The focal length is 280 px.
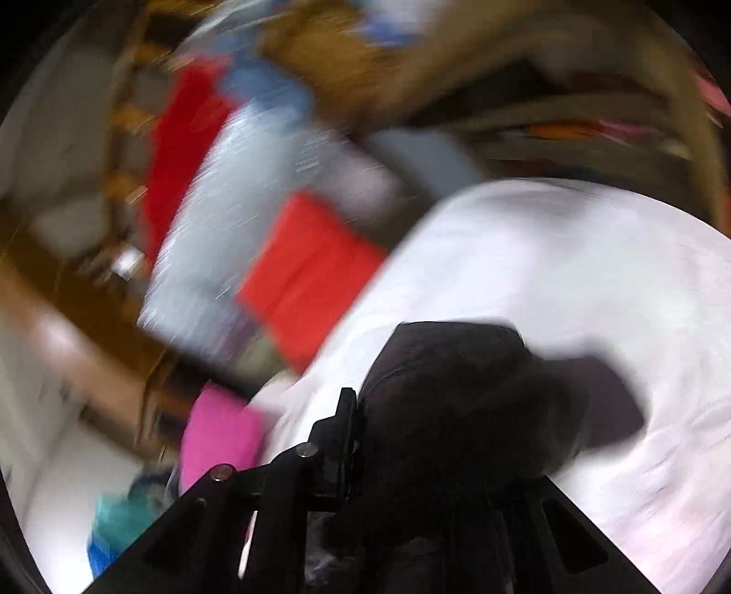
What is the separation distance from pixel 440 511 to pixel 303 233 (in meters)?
0.75

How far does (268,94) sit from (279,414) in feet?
2.17

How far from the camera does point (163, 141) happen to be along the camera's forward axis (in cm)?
57.5

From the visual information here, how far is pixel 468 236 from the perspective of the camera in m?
0.41

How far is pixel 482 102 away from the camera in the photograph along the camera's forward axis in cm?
50.5

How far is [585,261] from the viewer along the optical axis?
0.718 ft

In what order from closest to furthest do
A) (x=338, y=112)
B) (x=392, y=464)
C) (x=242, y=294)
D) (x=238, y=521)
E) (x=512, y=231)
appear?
(x=238, y=521) → (x=392, y=464) → (x=512, y=231) → (x=338, y=112) → (x=242, y=294)

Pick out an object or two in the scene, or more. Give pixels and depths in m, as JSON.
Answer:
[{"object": "white cover", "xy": [571, 274], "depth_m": 0.228}, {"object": "dark jacket fabric", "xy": [480, 402], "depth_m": 0.096}]

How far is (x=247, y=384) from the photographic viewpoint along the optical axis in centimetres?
111.4

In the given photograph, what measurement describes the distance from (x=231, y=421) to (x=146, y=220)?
2.453 feet

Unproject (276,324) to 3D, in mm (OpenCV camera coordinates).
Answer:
(-277, 10, 805)

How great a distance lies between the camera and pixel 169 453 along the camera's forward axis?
38.13 inches

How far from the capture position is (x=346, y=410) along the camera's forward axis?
0.352 feet

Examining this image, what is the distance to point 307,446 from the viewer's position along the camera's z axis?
0.09m

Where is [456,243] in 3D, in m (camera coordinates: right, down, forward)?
(0.140, -0.126, 0.431)

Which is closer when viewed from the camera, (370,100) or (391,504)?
(391,504)

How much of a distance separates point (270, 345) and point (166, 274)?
48.0cm
